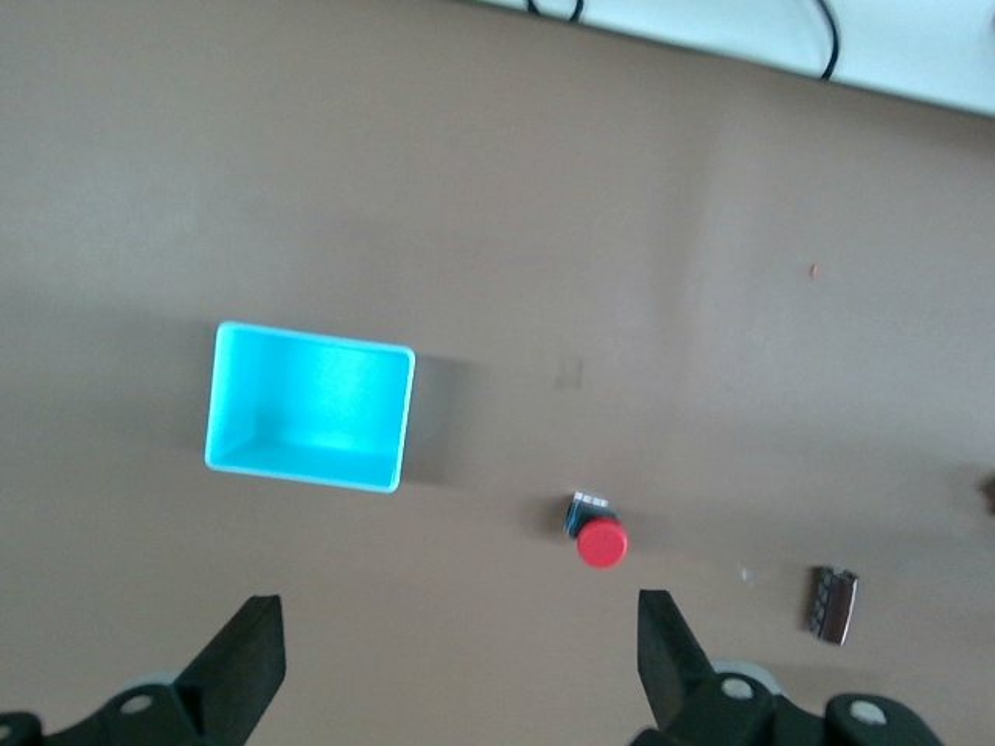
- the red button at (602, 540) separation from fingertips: 31.2 cm
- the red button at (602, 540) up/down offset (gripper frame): down by 8.5 cm
